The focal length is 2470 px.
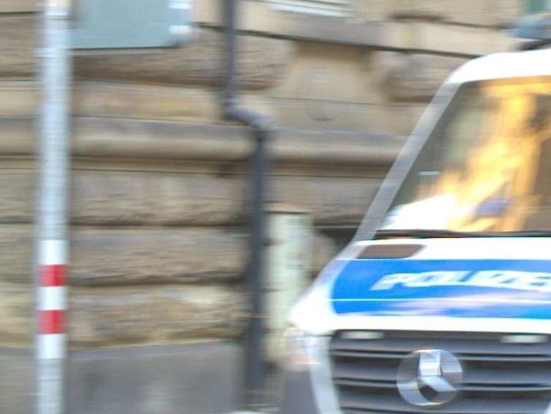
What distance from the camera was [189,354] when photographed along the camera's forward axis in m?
16.6

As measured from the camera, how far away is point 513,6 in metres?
20.6

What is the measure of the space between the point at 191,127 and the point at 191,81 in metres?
0.31

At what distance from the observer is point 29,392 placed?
16.2 metres

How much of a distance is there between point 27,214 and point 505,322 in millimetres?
7686

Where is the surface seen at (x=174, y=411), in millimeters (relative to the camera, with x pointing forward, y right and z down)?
(16521, -673, 1358)

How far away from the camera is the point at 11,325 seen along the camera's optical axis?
16.3 meters

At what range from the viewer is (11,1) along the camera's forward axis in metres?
16.6

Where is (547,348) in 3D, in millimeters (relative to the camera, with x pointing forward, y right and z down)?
(8900, 980, 508)

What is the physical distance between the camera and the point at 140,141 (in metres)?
16.1

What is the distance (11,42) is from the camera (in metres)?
16.4

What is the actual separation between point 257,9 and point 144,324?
2601 millimetres

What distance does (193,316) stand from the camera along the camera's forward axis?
16616 mm

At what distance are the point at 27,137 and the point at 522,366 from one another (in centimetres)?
780

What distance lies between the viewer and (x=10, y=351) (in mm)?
16346

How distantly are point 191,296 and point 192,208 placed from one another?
1.96ft

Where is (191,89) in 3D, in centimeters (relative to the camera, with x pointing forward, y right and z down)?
(1688, -57, -80)

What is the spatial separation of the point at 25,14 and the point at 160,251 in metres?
1.82
